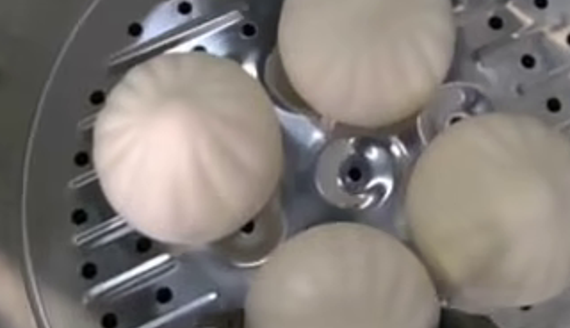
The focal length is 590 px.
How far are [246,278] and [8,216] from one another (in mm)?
97

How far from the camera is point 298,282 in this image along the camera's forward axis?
0.748ft

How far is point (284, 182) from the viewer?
250mm

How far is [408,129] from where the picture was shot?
25.0 centimetres

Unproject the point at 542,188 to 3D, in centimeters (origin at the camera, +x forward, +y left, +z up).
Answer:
(20.3, -9.1, -0.8)

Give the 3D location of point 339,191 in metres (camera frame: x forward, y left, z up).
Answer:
(0.247, -0.023, -0.012)

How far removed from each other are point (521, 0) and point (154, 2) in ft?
0.541

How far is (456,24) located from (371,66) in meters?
0.060

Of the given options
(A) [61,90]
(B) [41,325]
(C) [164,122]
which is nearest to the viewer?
(C) [164,122]

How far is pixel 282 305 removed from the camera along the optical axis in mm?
227

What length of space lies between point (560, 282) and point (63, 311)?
193mm

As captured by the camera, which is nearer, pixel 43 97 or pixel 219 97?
pixel 219 97

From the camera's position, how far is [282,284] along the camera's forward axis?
0.755ft

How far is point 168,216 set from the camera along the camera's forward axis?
22.1 centimetres

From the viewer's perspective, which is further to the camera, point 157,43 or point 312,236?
point 157,43

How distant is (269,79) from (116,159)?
77 millimetres

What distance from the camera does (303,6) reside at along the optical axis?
0.233m

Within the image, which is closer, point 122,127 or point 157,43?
point 122,127

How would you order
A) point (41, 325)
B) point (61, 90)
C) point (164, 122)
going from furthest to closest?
point (61, 90) → point (41, 325) → point (164, 122)

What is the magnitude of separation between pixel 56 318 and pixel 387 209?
0.141 meters

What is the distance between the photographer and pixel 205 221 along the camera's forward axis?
0.223 metres

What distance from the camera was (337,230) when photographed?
237 millimetres

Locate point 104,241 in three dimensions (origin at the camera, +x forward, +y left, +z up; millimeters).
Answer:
(248, 75, -32)
